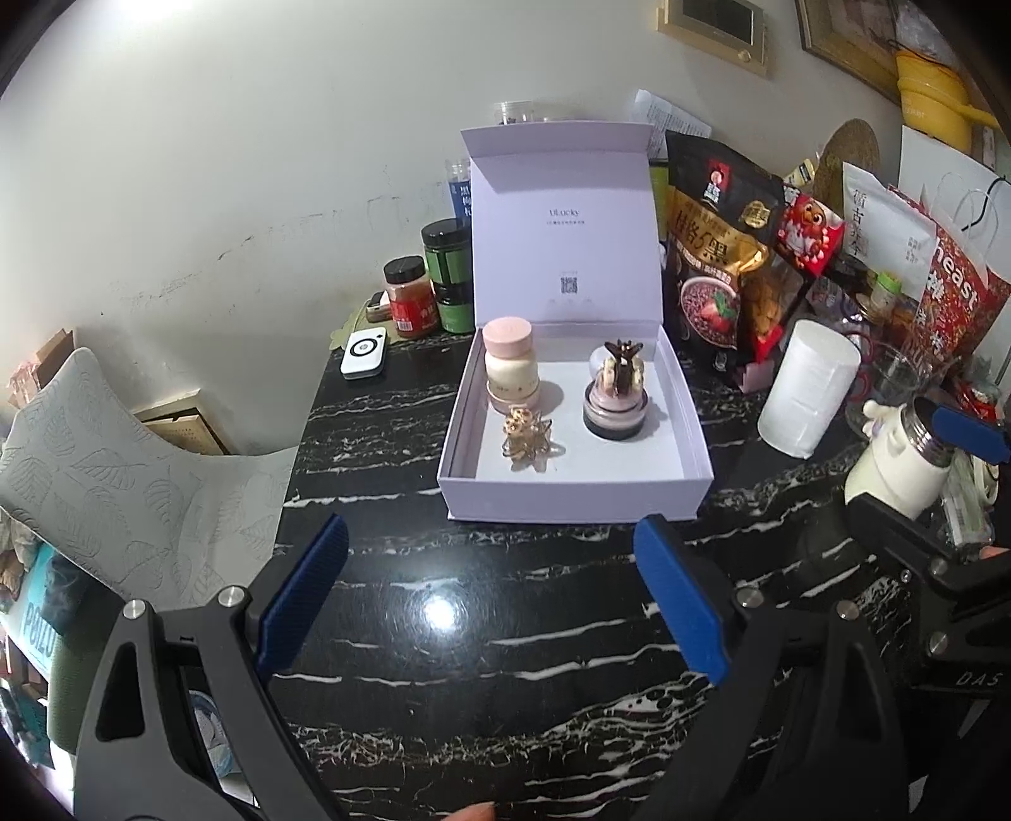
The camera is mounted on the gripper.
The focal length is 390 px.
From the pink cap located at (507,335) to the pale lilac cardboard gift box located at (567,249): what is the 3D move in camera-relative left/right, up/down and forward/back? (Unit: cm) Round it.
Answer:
right: 7 cm, up: 11 cm, forward: 4 cm
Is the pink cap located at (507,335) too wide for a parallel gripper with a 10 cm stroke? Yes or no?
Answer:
no
